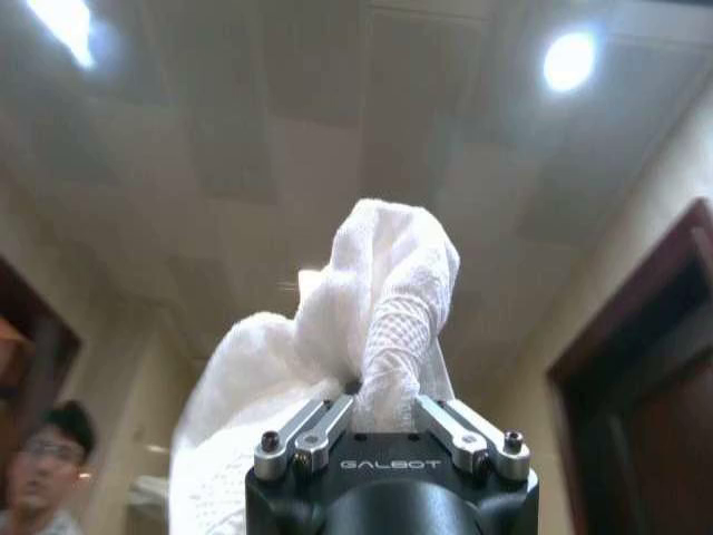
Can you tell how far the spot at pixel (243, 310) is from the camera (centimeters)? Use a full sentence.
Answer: The spot at pixel (243, 310) lies at roughly 166.0 cm from the camera.
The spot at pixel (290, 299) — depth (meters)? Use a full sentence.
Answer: Measured from the camera, the spot at pixel (290, 299) is 1.596 m away.
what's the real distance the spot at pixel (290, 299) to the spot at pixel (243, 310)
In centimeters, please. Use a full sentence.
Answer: Measured point to point, the spot at pixel (290, 299) and the spot at pixel (243, 310) are 24.3 cm apart.
